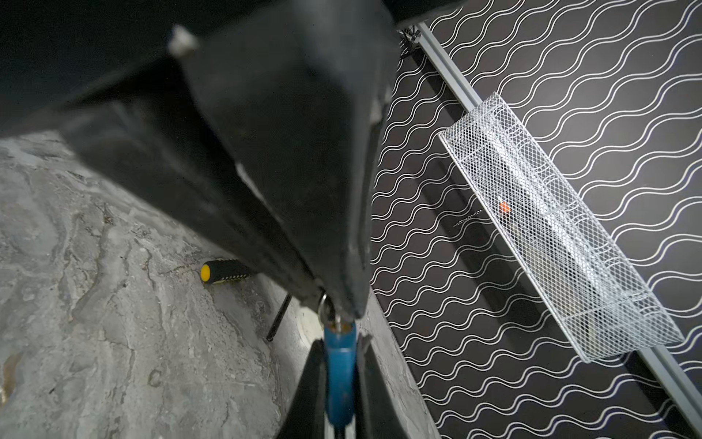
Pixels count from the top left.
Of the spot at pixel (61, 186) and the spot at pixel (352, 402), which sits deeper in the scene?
the spot at pixel (61, 186)
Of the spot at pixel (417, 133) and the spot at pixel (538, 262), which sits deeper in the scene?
the spot at pixel (417, 133)
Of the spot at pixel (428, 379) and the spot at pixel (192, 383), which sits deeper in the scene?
the spot at pixel (428, 379)
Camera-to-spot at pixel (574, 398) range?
approximately 45.1cm
